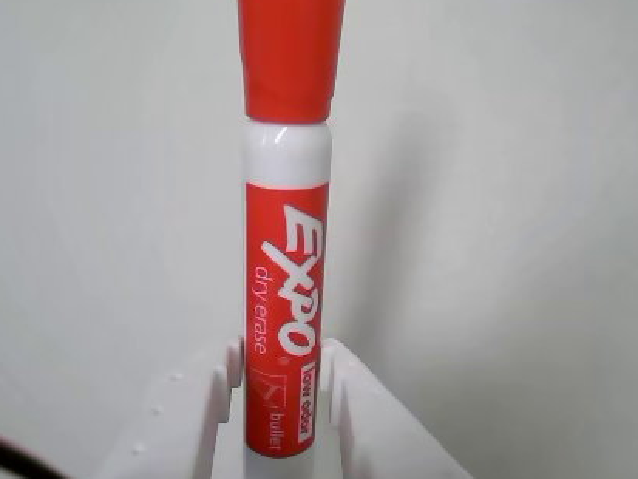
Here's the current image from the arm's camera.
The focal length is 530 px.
Question: Work out whether point (187, 85) or the red marker at (285, 214) is the more distant one. Reply in plain English.
Answer: Point (187, 85) is farther.

Question: Please report the distance between the lens and point (369, 298). Reply in plain English.
Answer: Point (369, 298) sits about 184 mm away.

Question: What's the camera's distance to point (407, 56)? Reply in plain English.
Answer: That's 168 mm.

Question: I'd like the distance from the camera to point (343, 141). Reply in plain English.
Answer: Looks like 175 mm.

